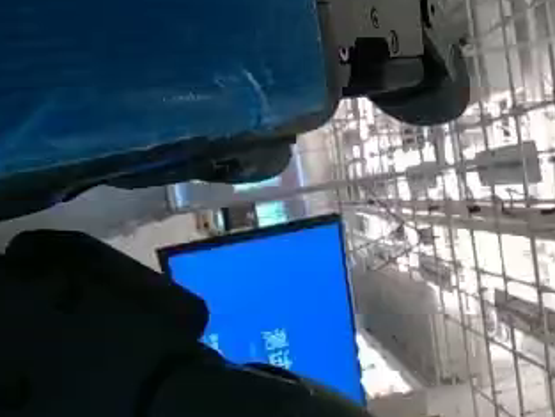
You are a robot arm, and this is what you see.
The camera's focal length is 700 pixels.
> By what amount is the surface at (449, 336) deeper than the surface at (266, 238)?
14ft
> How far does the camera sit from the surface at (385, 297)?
19ft
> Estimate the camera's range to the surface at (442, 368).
18ft
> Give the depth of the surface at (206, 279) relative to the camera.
4ft
